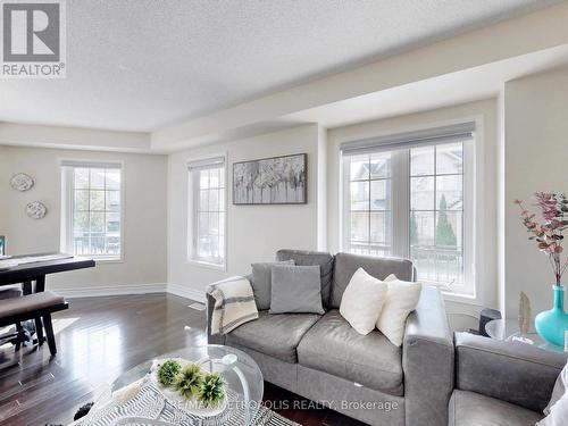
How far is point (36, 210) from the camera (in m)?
3.98
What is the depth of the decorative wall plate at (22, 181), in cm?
392.6
